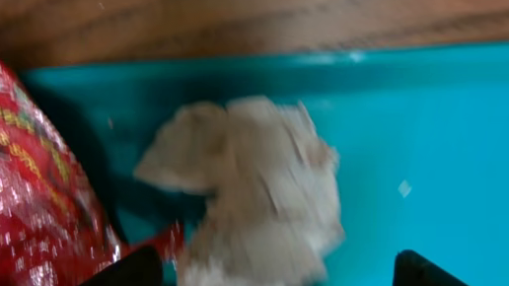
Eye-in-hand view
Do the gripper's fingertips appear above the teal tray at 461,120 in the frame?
No.
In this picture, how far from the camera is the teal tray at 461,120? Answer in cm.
The depth at the teal tray at 461,120 is 14.1 cm.
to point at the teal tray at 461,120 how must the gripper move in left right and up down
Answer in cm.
Getting the TCP in line with the teal tray at 461,120 takes 8.1 cm to the right and 2.2 cm up.
